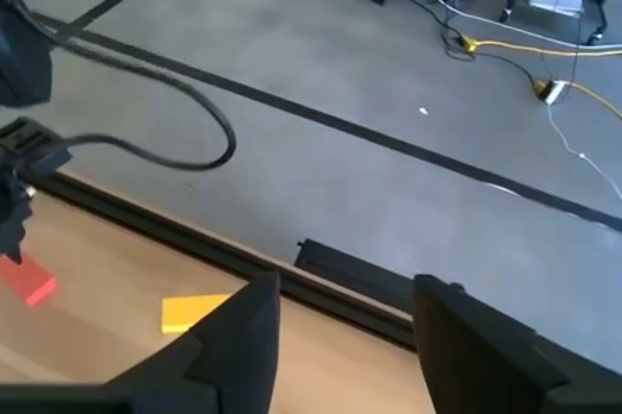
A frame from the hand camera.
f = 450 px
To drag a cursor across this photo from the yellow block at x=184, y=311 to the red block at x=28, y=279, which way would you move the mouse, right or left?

left

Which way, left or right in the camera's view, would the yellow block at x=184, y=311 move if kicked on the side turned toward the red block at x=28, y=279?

right

